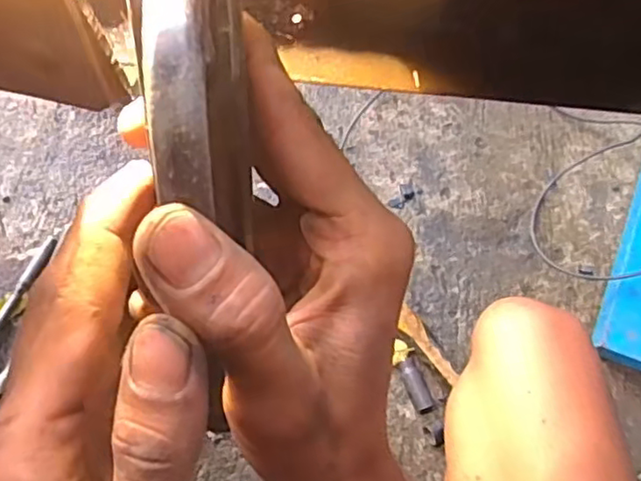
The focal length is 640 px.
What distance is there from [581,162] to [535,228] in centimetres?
12.1

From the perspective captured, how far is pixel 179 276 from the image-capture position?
0.136 m

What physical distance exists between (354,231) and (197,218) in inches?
2.14

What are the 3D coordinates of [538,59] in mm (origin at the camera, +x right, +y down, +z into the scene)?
(91, -75, 271)

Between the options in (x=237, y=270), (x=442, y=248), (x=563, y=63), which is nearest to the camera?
(x=237, y=270)

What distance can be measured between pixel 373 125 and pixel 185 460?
31.31 inches

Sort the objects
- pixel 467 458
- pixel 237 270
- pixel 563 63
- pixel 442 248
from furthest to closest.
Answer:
pixel 442 248, pixel 467 458, pixel 563 63, pixel 237 270

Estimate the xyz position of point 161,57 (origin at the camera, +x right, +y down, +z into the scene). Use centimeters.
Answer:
(-3.4, -3.9, 13.8)

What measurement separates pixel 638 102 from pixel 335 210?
15.8 centimetres

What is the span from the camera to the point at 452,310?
0.818 m

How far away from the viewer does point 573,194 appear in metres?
0.864

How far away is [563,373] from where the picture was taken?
19.36 inches

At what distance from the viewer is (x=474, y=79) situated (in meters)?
0.278

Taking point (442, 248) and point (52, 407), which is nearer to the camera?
point (52, 407)

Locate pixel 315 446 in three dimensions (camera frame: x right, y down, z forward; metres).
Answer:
(-0.001, 0.057, 0.173)

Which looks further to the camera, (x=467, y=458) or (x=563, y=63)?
(x=467, y=458)

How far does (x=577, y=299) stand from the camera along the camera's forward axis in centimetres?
82.8

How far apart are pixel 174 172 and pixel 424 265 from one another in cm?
71.6

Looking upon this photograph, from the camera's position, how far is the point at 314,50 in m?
0.276

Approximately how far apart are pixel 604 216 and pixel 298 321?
784mm

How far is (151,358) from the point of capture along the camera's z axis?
0.448 ft

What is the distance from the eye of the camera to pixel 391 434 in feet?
2.516
